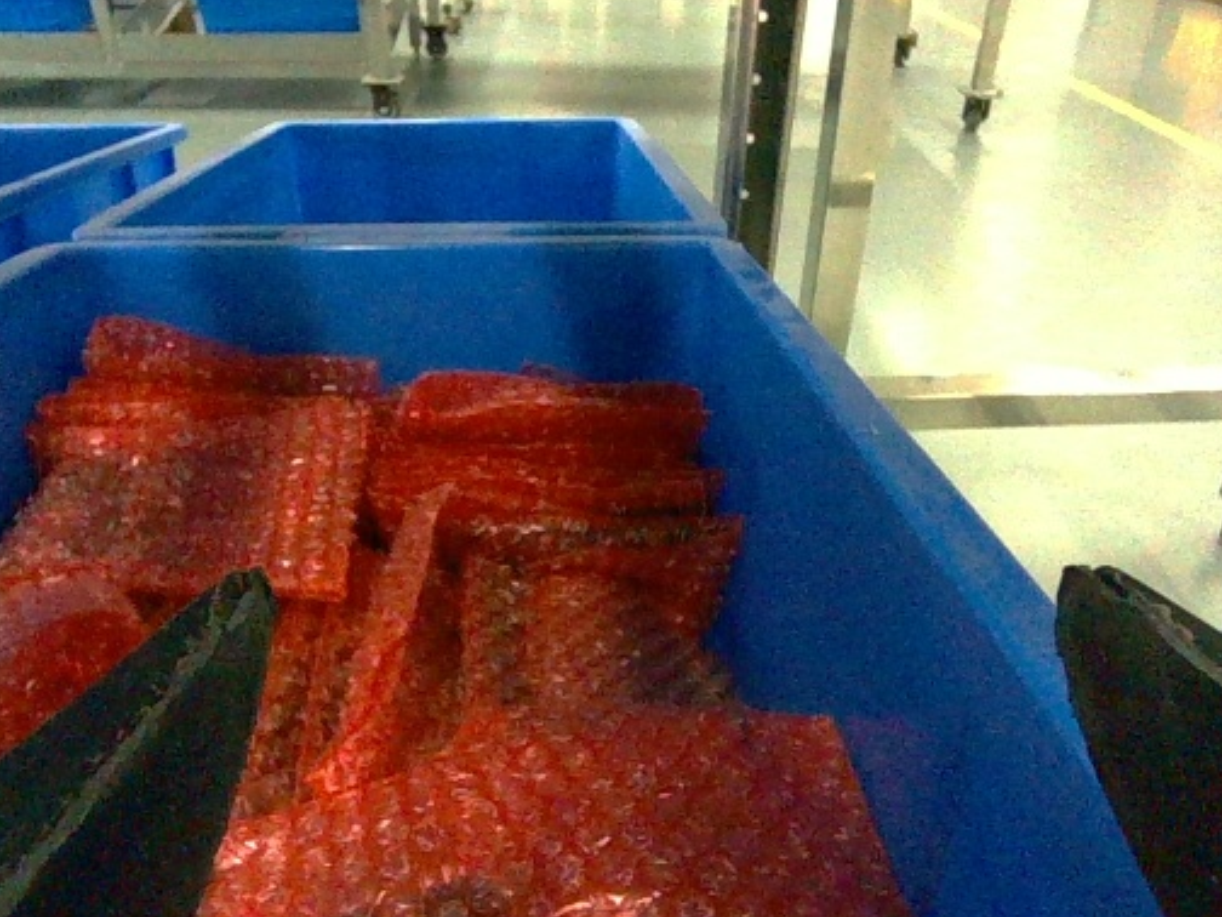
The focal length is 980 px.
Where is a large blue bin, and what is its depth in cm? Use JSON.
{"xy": [309, 178], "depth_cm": 92.4}
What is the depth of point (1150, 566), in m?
0.97
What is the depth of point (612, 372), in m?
0.51
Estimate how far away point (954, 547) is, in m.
0.22
